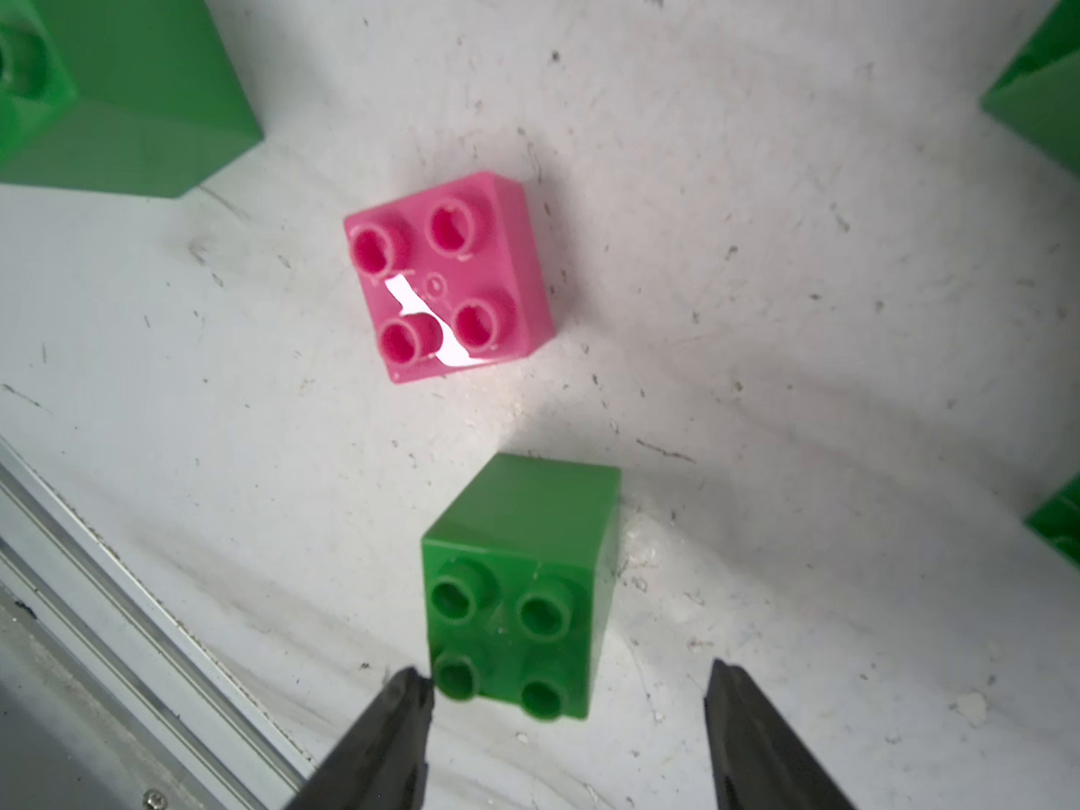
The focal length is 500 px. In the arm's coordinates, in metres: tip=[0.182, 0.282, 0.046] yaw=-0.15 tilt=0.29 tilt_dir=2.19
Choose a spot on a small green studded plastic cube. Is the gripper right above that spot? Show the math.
Small green studded plastic cube: pixel (523, 556)
Going straight down, the gripper lands at: (573, 696)
Gap right in the picture ≈ -0.008 m
Gap up in the picture ≈ 0.028 m
Picture right, in the arm's axes = (cos(yaw), sin(yaw)) = (cos(-0.15), sin(-0.15)) = (0.989, -0.149)
Picture up, in the arm's axes = (-sin(yaw), cos(yaw)) = (0.149, 0.989)
Move = gap right × picture right + gap up × picture up = -0.008 × (0.989, -0.149) + 0.028 × (0.149, 0.989) = (-0.004, 0.029) m
Goal = tip + move = (0.182, 0.282) + (-0.004, 0.029) = (0.178, 0.311) m
Distance to move = √((-0.004)² + 0.029²) = 0.029 m
Lined up (within 0.02 m)? 0.029 ≥ 0.02, so no
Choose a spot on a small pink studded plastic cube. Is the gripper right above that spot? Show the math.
Small pink studded plastic cube: pixel (445, 279)
Going straight down, the gripper lands at: (573, 696)
Gap right in the picture ≈ -0.027 m
Gap up in the picture ≈ 0.072 m
Picture right, in the arm's axes = (cos(yaw), sin(yaw)) = (cos(-0.15), sin(-0.15)) = (0.989, -0.149)
Picture up, in the arm's axes = (-sin(yaw), cos(yaw)) = (0.149, 0.989)
Move = gap right × picture right + gap up × picture up = -0.027 × (0.989, -0.149) + 0.072 × (0.149, 0.989) = (-0.016, 0.075) m
Goal = tip + move = (0.182, 0.282) + (-0.016, 0.075) = (0.166, 0.357) m
Distance to move = √((-0.016)² + 0.075²) = 0.077 m
Lined up (within 0.02 m)? 0.077 ≥ 0.02, so no
